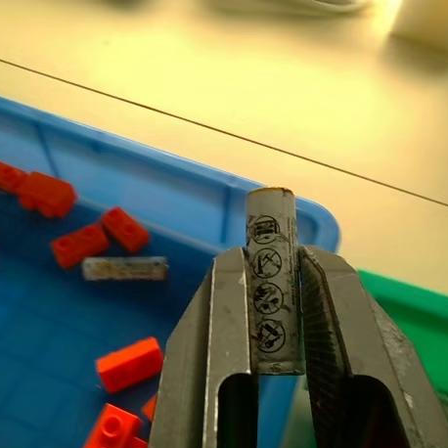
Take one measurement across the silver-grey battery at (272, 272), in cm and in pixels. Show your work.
Actual size ≈ 4.5 cm
Edges: (268, 187), (278, 374)
Size in pixels = √((278 - 268)² + (374 - 187)²) = 187 px
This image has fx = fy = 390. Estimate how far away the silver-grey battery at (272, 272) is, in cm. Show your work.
Distance = focal length × actual size / size in pixels = 390 × 4.5 / 187 = 9.4 cm
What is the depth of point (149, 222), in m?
0.242
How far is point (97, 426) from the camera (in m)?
0.168
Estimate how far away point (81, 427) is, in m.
0.182
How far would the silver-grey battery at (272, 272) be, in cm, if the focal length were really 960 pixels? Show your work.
Distance = focal length × actual size / size in pixels = 960 × 4.5 / 187 = 23.1 cm
